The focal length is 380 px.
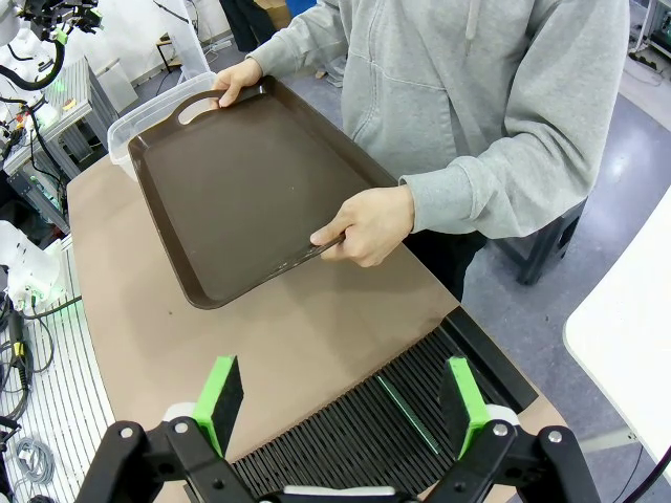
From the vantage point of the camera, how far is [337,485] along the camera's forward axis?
17.45 inches

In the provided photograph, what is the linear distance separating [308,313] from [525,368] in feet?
3.524

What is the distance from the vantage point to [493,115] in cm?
45.2

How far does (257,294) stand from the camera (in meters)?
0.630

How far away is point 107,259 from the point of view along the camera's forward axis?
72.1cm

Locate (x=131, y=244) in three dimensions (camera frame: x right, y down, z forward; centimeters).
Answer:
(-44.3, -4.1, 73.2)

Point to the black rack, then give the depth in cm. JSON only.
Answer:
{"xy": [388, 434], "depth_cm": 47.1}

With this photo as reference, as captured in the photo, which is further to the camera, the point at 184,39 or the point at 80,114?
the point at 184,39

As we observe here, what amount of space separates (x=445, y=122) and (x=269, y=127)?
0.285 metres

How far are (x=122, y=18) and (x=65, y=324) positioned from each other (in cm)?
279.5

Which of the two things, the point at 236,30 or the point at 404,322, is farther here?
the point at 236,30

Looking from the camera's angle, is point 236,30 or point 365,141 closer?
point 365,141

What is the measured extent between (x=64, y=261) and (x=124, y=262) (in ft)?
1.385

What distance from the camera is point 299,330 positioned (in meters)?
0.589

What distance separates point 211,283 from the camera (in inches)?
17.27

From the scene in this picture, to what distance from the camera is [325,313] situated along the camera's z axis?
59.8cm

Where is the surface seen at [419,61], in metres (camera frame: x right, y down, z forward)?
(0.112, -0.269, 0.443)

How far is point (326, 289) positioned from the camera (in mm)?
620
